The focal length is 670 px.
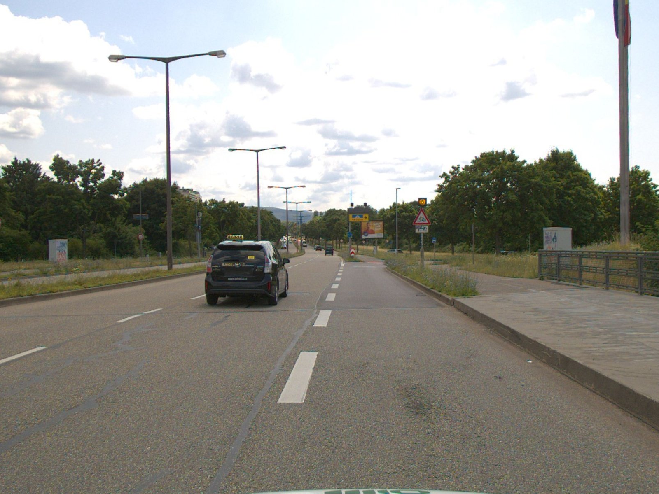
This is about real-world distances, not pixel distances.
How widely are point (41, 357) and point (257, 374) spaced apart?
2997 millimetres

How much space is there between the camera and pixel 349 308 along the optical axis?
15.7m

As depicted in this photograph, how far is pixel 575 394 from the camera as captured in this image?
686 centimetres

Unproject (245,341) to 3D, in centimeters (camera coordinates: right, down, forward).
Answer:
(-128, 139, 1021)

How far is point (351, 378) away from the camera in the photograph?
299 inches

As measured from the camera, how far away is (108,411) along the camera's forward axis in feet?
19.8

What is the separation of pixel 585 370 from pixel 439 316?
21.7 feet

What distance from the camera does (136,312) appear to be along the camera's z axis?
14.3 m

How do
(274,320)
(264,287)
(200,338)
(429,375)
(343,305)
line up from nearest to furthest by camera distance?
(429,375) → (200,338) → (274,320) → (264,287) → (343,305)

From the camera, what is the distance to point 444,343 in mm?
10404

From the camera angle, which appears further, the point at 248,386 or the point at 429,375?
the point at 429,375

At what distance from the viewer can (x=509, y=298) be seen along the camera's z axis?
1615cm

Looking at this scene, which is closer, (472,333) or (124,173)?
(472,333)

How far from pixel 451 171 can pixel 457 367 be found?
71.1 metres

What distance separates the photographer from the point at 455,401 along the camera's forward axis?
6.52m

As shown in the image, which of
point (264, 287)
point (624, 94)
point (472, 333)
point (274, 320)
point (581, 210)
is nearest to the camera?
point (472, 333)

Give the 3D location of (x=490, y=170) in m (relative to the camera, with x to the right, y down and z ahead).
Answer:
(18.54, -8.40, 76.07)

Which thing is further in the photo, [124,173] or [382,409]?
[124,173]

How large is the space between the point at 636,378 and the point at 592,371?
0.79m

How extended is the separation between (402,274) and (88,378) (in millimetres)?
28048

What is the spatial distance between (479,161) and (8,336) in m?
69.1

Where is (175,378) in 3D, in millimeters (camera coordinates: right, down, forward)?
(-1721, 1394, 7461)

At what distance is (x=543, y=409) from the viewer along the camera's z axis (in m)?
6.25
